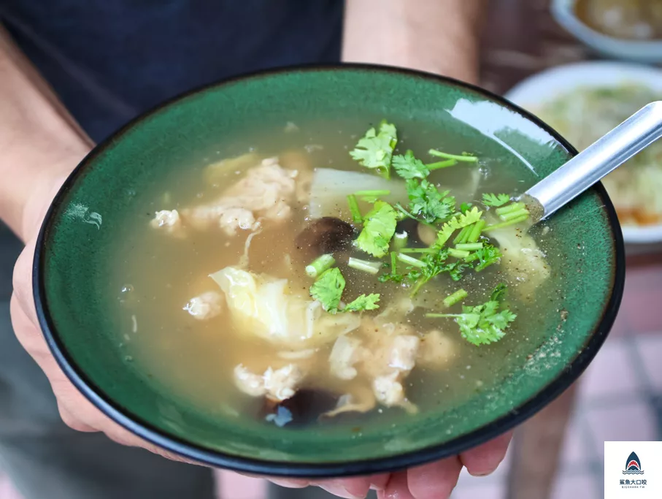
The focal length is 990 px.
At what distance from the camera does the sliced pork piece at (250, 200) appear?
[A] 69.4 centimeters [B] 38.3 centimeters [C] 21.2 centimeters
B
I'm checking: the surface at (295, 98) further than 26 centimeters from the camera?
[A] Yes [B] No
A
What is the distance between the camera and the chopped green onion at (453, 156)?
[A] 19.0 centimeters [B] 9.3 centimeters [C] 38.8 centimeters
C
Give the depth of the cabbage piece at (278, 310) relative to the camera.
[A] 19.5 centimeters [B] 34.5 centimeters [C] 11.0 centimeters [D] 60.9 centimeters
B
